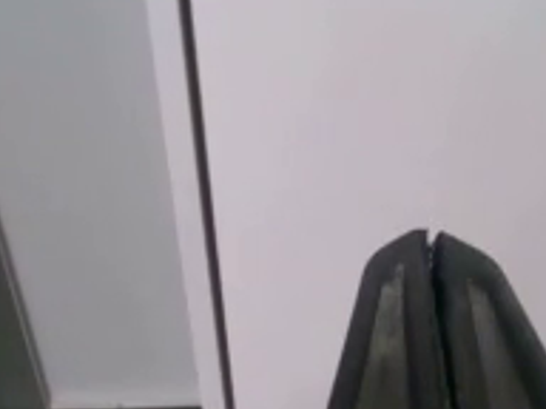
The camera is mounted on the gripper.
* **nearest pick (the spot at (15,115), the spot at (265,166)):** spot at (265,166)
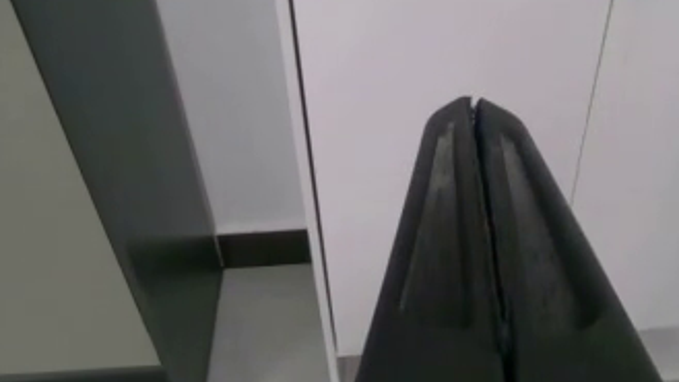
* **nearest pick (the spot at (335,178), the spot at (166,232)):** spot at (335,178)
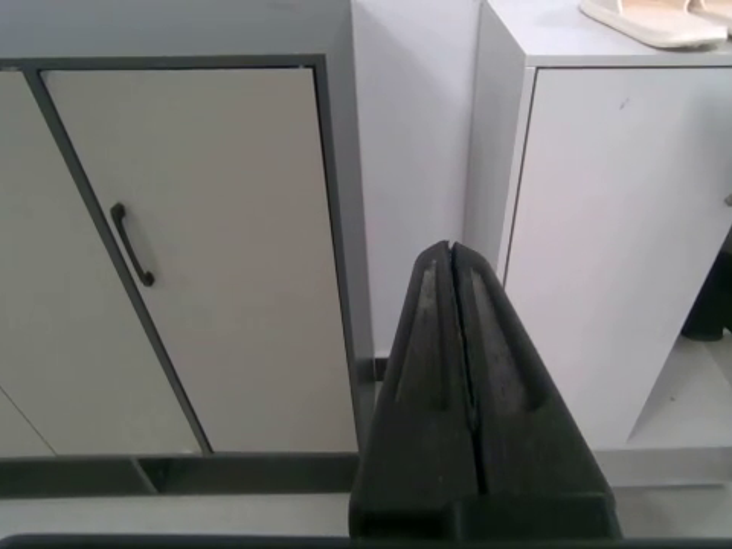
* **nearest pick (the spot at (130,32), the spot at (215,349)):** spot at (130,32)
